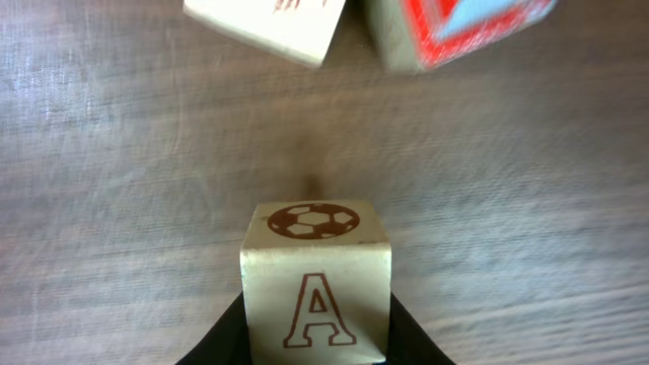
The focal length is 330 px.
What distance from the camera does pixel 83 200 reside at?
106 mm

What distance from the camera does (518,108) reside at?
105 mm

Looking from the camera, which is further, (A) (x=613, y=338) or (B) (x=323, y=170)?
(A) (x=613, y=338)

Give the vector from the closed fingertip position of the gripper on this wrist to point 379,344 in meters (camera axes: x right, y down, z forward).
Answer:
(0.014, 0.002, -0.020)

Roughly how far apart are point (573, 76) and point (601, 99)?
1.4cm

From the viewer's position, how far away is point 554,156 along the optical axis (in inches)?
4.38

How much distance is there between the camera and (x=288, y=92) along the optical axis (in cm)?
9.9

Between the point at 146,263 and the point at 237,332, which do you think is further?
the point at 146,263

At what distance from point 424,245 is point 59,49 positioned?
12.9 cm

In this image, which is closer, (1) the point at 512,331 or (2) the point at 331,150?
(2) the point at 331,150

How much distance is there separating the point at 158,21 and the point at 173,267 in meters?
0.08

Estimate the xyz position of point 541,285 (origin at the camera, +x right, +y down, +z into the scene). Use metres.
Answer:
(0.087, 0.041, 0.129)

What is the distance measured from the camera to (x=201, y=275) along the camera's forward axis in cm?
11.7

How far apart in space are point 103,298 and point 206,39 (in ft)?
0.32

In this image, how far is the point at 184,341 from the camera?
0.414ft

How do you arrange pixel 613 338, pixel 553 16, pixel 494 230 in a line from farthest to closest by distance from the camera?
pixel 613 338 > pixel 494 230 > pixel 553 16

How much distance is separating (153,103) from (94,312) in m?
0.08

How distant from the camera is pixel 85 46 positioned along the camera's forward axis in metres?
0.09

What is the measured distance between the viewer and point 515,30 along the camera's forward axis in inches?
3.83

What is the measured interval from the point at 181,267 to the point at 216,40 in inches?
3.02

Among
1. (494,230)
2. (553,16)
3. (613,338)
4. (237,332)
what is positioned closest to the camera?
(237,332)

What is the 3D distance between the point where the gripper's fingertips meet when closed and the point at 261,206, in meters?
0.03

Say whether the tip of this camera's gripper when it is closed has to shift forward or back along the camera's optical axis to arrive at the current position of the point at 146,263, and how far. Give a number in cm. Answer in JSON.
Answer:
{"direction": "forward", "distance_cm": 2.0}

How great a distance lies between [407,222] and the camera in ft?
0.38

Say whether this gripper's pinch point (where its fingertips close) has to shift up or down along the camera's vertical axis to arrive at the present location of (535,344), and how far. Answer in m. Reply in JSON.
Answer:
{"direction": "down", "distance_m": 0.035}

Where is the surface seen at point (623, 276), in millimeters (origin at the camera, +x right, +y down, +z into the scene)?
(120, 38, 130)

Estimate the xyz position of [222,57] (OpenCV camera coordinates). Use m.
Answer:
(-0.029, -0.036, 0.095)
